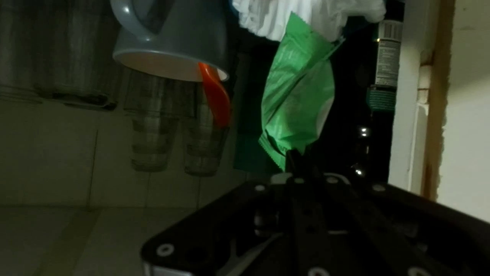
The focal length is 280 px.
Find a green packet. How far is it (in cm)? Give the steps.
Position in the image: (300, 84)
Edges: (275, 161), (319, 34)
Apparent size = sqrt((319 - 275)^2 + (161 - 34)^2) = 134 px
Real size: about 7.5 cm
Distance from the camera = focal length * real size / apparent size = 280 * 7.5 / 134 = 15.7 cm
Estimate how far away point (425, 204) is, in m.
0.108
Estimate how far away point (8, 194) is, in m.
0.385
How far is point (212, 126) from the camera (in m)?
0.406
